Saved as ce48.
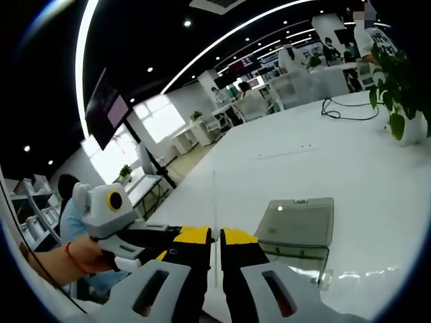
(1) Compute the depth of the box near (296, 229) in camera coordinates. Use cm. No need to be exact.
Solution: 23 centimeters
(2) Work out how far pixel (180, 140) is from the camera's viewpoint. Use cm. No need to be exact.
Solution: 473 centimeters
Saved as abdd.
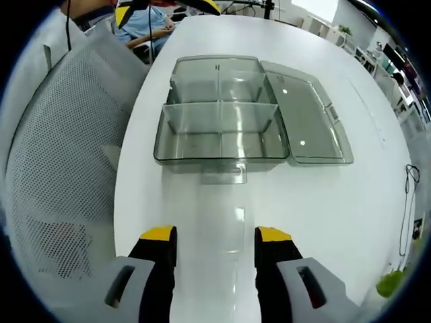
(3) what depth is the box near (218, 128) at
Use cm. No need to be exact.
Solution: 16 centimeters
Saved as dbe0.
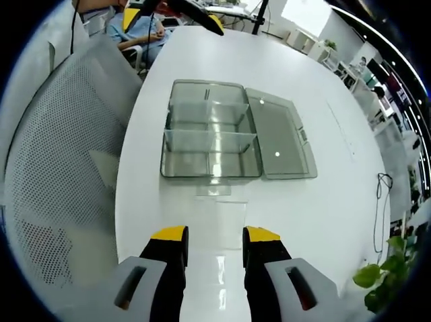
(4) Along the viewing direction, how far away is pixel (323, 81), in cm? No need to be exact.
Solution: 44 centimeters
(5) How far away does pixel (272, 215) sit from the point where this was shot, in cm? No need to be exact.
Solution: 19 centimeters
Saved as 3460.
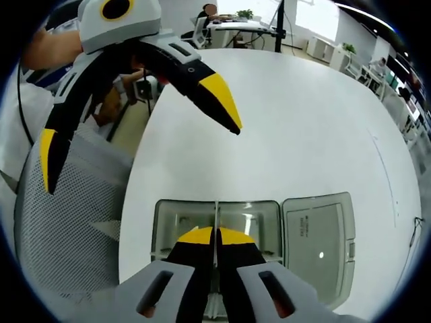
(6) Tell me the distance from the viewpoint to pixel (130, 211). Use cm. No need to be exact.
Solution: 16 centimeters
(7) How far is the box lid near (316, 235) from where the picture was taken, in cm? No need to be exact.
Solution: 11 centimeters
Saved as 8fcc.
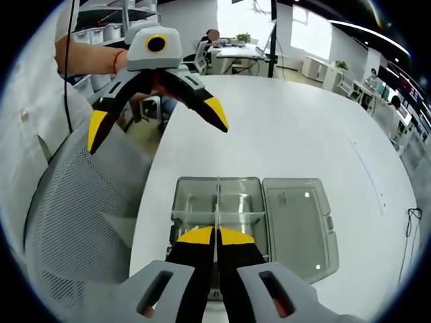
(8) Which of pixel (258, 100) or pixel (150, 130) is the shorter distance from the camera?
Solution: pixel (258, 100)
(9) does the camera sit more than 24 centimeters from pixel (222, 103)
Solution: yes
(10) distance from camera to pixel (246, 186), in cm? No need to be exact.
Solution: 20 centimeters
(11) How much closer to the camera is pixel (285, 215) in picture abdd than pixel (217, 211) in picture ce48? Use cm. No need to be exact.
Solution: 33 centimeters
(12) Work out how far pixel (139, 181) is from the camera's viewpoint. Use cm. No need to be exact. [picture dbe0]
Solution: 18 centimeters
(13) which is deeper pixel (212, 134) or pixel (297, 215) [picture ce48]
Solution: pixel (212, 134)
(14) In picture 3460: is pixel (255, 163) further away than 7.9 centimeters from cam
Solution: yes
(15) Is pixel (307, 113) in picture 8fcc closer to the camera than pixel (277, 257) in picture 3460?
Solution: no
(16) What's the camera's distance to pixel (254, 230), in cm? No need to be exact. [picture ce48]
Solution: 32 centimeters
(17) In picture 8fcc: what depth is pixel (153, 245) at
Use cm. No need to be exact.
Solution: 17 centimeters
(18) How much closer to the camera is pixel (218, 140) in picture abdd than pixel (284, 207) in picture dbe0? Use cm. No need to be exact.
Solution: 4 centimeters
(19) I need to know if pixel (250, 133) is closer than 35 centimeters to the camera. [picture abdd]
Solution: yes
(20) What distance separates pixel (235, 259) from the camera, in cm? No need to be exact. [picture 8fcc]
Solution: 6 centimeters
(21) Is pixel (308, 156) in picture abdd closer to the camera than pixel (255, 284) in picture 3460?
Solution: no
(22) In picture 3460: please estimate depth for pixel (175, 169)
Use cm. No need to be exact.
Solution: 19 centimeters
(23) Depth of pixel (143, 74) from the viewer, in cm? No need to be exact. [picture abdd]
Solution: 22 centimeters
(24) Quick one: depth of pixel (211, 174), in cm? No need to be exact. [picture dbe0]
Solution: 20 centimeters
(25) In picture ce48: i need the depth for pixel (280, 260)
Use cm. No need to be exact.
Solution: 22 centimeters
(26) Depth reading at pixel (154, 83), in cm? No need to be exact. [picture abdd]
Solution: 20 centimeters
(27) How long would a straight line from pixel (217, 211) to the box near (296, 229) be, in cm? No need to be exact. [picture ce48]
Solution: 28 centimeters
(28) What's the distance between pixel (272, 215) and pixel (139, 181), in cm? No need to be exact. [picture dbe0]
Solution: 20 centimeters
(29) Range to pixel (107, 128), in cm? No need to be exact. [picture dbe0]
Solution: 18 centimeters
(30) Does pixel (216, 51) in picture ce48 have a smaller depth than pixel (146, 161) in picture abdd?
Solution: no
